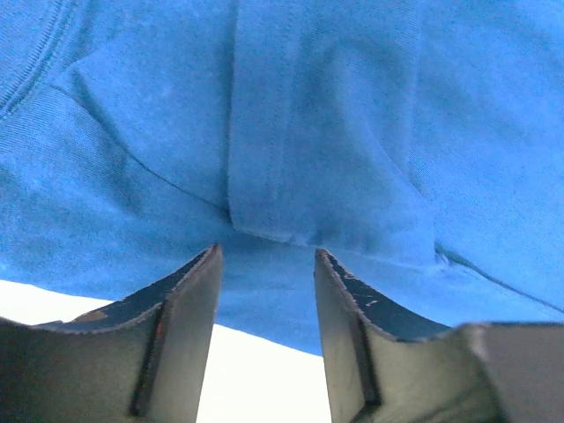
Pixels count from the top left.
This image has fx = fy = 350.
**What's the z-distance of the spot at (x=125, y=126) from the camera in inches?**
5.4

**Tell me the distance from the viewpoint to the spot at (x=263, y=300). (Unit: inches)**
7.9

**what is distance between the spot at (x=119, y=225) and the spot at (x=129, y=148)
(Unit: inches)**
1.5

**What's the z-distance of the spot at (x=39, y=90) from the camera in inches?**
4.8

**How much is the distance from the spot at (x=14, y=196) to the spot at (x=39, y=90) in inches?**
1.8

